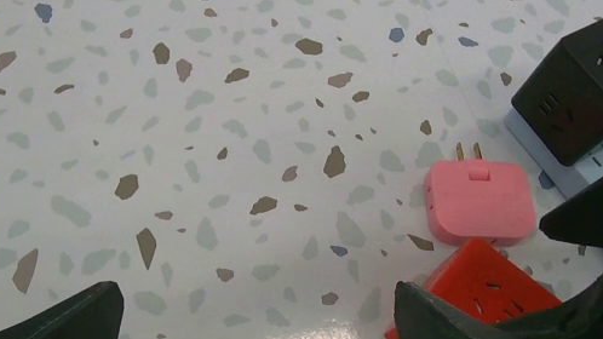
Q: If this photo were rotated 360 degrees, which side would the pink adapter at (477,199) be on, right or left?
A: Right
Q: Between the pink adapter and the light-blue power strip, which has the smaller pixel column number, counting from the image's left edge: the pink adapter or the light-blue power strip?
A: The pink adapter
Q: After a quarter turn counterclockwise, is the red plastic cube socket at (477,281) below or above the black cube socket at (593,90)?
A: Below
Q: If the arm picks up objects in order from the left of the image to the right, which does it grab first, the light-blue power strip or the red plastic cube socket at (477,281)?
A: The red plastic cube socket
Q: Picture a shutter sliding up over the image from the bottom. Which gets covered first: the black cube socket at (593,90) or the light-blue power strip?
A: The light-blue power strip
